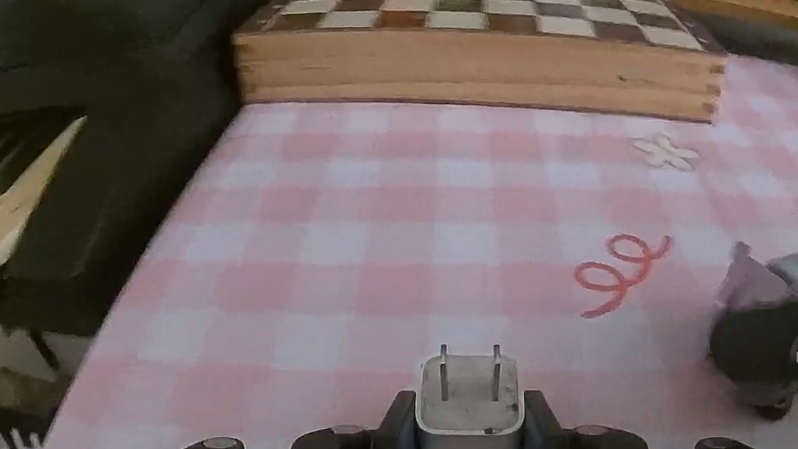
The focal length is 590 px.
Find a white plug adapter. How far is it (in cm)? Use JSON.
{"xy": [468, 432], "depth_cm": 12.0}
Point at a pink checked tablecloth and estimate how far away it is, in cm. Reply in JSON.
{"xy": [410, 216], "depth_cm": 24.7}
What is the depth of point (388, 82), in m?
0.316
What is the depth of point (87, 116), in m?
0.268
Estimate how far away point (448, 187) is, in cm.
26.3
